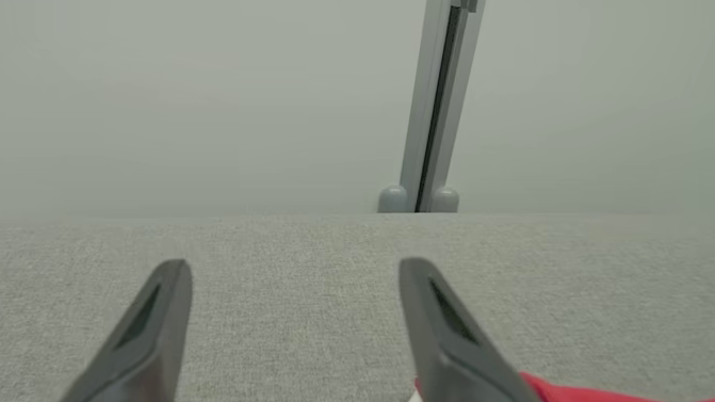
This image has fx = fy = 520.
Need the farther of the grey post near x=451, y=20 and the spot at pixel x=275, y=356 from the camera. the grey post near x=451, y=20
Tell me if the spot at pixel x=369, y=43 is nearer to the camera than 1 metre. yes
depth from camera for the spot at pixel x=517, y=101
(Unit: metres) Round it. 0.72 metres
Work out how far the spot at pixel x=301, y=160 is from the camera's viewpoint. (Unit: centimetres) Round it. 71 centimetres
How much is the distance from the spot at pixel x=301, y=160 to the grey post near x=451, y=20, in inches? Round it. 10 inches
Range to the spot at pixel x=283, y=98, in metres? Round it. 0.67 metres
